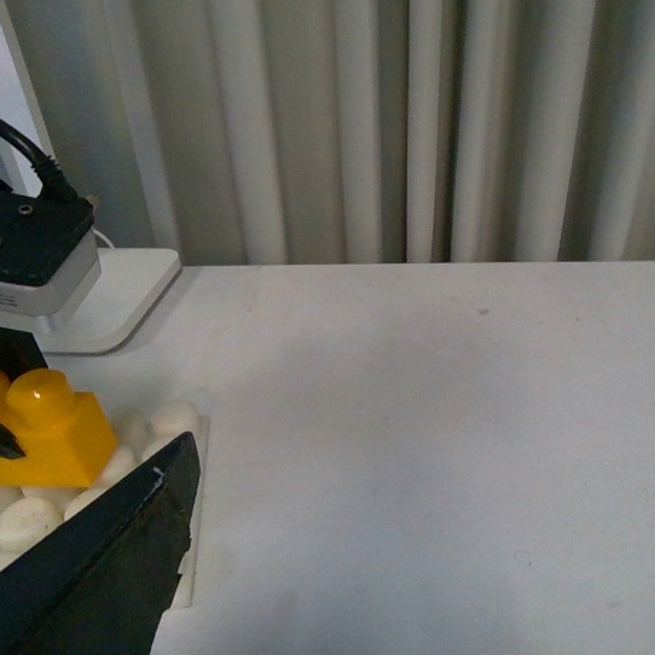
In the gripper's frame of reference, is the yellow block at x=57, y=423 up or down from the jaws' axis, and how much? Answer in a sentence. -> The gripper should go 10 centimeters down.
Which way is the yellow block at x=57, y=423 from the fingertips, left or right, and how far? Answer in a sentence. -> My estimate is 15 centimeters to the left.
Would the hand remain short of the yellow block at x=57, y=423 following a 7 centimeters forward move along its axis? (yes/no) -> yes
